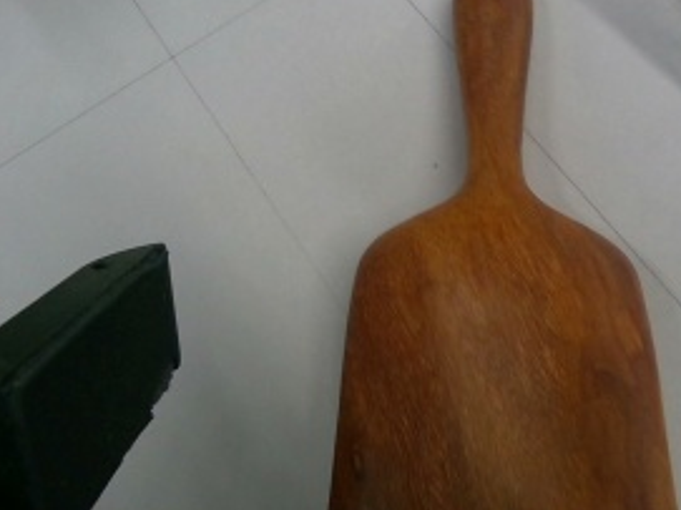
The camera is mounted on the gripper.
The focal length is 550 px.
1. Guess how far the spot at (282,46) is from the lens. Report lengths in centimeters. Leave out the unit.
22.3
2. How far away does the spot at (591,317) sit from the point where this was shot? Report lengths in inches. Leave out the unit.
5.4
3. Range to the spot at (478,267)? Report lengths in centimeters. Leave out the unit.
14.5
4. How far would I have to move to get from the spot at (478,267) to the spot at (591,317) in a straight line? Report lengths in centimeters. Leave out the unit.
3.2
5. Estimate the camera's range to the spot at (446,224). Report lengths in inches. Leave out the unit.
6.1
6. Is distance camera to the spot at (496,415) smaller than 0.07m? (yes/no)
No
